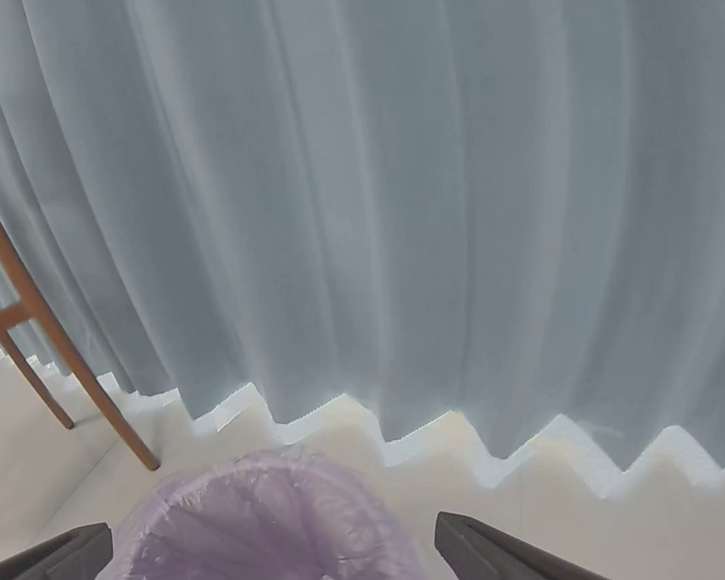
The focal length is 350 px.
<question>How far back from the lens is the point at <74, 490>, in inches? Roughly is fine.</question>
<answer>Its depth is about 18 in.</answer>
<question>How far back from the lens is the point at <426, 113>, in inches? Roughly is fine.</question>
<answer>Its depth is about 14 in.</answer>
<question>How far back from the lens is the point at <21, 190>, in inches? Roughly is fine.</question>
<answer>Its depth is about 18 in.</answer>
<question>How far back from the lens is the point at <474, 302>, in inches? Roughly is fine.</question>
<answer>Its depth is about 18 in.</answer>
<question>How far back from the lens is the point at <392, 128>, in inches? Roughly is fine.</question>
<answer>Its depth is about 13 in.</answer>
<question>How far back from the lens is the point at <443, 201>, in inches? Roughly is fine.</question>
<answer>Its depth is about 15 in.</answer>
